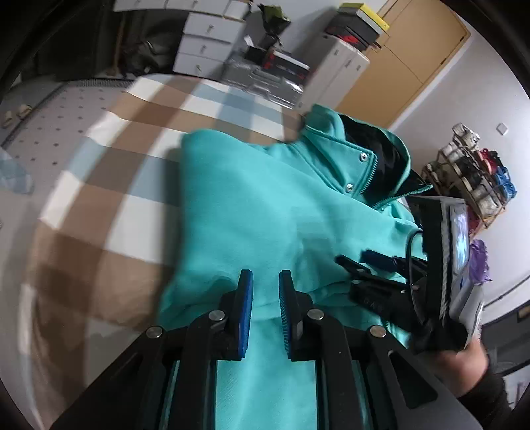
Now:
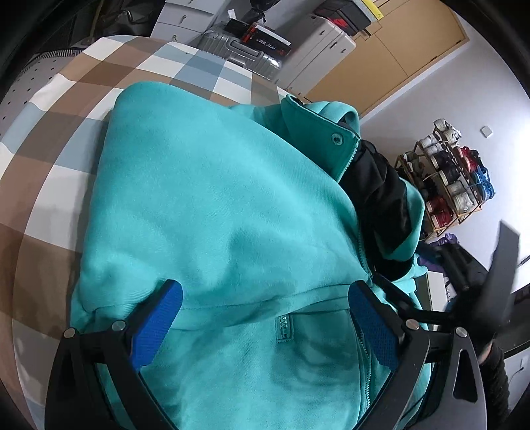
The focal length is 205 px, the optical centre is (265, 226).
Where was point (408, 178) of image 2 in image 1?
[434, 189]
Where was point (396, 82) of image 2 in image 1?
[413, 91]
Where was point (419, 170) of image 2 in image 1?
[444, 179]
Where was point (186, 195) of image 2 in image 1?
[251, 220]
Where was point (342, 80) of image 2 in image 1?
[362, 96]
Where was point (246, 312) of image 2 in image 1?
hidden
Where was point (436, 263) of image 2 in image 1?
moved
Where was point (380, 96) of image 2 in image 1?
[400, 108]
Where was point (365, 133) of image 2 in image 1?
hidden
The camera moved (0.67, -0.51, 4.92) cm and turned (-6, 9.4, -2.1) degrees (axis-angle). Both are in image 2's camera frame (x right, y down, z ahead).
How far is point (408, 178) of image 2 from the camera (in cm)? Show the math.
Same point in image 1: (434, 189)
Lens distortion: too large to triangulate
Depth ≈ 119.1 cm
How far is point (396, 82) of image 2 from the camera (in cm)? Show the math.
Same point in image 1: (413, 91)
Lens distortion: too large to triangulate
Depth ≈ 131.5 cm
